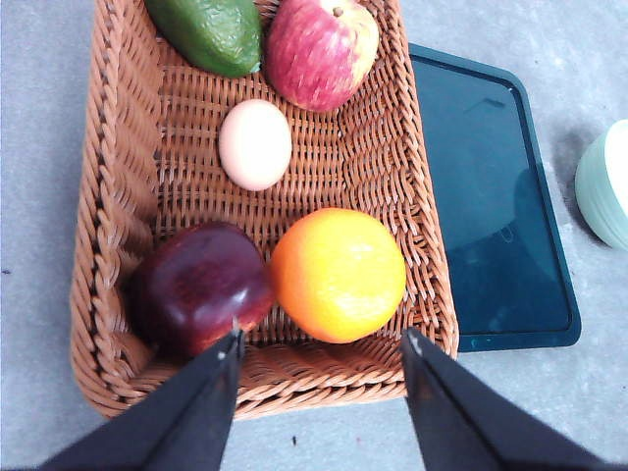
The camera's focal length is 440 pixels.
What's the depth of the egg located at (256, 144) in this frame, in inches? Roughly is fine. It's roughly 10 in from the lens.
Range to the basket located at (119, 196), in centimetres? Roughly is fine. Close to 21 cm.
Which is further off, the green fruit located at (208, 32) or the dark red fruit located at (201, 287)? That's the green fruit.
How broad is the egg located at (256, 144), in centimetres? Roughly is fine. Somewhere near 4 cm.
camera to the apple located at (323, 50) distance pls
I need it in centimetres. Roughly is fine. About 27 cm from the camera.
